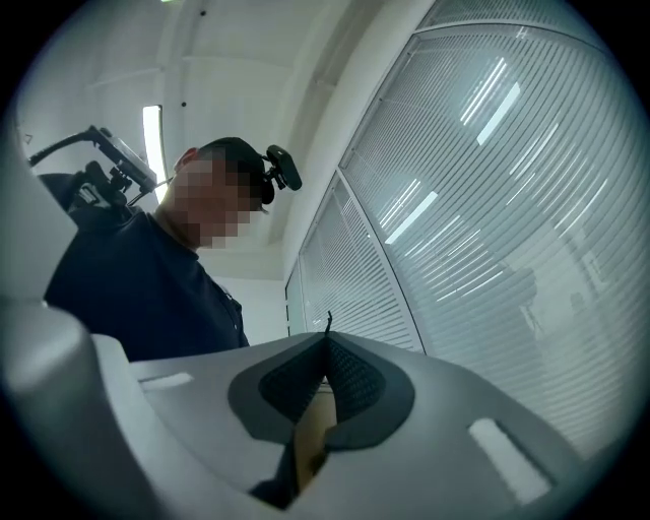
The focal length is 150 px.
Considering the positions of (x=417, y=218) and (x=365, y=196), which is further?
(x=365, y=196)

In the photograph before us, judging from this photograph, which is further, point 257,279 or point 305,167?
point 257,279

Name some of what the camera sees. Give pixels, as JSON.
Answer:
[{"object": "tan case", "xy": [310, 437]}]

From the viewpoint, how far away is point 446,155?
0.354 metres

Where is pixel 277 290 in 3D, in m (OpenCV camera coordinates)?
(-0.819, 0.565, 2.505)

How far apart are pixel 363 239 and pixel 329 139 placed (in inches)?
42.61

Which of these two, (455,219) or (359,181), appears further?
(359,181)

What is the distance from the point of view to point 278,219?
8.627 feet

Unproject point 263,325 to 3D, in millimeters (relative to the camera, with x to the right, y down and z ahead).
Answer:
(-954, 1036, 2135)

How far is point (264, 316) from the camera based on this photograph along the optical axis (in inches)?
87.21

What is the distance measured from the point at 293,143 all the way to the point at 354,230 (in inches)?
65.69

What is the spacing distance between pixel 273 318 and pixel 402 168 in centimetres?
244.1

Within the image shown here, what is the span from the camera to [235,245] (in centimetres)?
270.6

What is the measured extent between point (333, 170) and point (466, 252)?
1036 millimetres

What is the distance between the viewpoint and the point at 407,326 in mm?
448

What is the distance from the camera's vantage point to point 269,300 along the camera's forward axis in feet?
7.800

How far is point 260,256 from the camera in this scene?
2.746 m

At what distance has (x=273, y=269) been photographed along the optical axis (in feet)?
8.843
